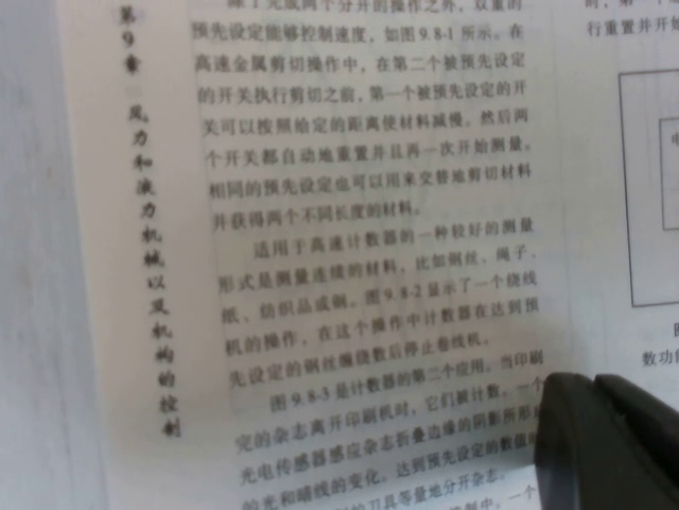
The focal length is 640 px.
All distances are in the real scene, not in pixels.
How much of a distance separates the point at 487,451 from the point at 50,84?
3.96 inches

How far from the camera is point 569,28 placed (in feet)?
0.42

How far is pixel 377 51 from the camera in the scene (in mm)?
118

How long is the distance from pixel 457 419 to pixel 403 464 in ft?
0.04

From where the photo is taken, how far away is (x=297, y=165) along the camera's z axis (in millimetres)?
114

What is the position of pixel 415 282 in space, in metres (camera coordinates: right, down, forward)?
(0.015, 0.002, 0.120)

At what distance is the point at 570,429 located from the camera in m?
0.09

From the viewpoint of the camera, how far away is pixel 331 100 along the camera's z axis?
116 millimetres

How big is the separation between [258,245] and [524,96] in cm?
6.0

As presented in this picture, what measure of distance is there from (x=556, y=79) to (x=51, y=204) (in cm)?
9.6

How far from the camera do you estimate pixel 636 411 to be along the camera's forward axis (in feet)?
0.32

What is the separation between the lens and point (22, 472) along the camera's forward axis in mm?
107

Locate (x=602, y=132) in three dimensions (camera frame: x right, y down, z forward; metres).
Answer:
(0.053, -0.028, 0.130)

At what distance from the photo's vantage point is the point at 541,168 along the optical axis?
0.13 meters

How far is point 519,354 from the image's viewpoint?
125mm

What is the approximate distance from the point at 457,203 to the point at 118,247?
61mm

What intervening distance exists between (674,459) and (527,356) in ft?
0.14

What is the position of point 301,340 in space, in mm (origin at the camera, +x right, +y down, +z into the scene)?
(-6, 12, 113)
